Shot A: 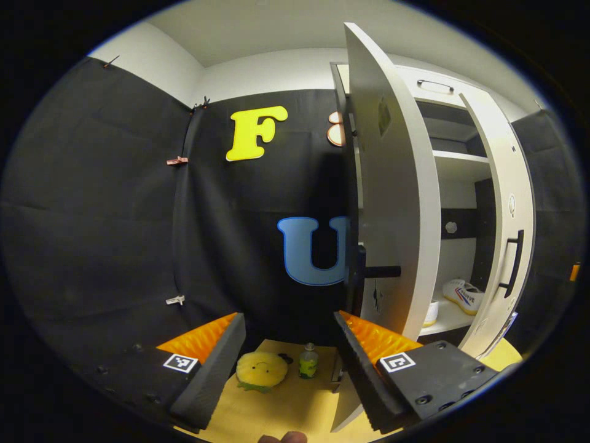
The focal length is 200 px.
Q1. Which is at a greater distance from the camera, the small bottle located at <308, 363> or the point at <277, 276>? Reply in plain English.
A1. The point at <277, 276> is deeper.

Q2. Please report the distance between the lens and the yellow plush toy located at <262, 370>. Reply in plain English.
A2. About 18.7 in from the camera.

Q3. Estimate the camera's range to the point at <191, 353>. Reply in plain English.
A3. Depth: 2.8 in.

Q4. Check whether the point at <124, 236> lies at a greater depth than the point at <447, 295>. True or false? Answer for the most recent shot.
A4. true

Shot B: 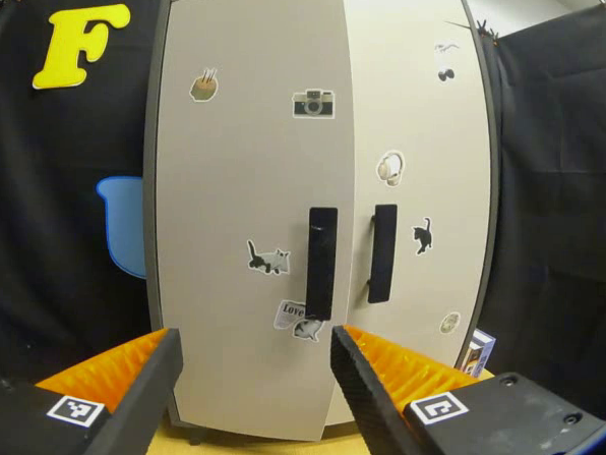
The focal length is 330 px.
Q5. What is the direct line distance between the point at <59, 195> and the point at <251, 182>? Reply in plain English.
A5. 29.2 in

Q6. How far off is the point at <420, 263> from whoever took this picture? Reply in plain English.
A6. The camera is 18.0 in from the point at <420, 263>.

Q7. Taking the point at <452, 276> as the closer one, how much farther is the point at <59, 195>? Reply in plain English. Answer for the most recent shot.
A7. Around 10.8 in deeper.

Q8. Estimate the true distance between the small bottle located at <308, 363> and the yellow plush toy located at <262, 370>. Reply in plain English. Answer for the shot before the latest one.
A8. Close to 6.3 in.

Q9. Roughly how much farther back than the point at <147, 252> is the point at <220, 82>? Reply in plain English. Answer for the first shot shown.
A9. I'd say 11.4 in.

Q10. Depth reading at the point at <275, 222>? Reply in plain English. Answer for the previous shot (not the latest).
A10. I'd estimate 33.3 in.

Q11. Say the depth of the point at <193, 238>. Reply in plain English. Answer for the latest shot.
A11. Its depth is about 15.9 in.

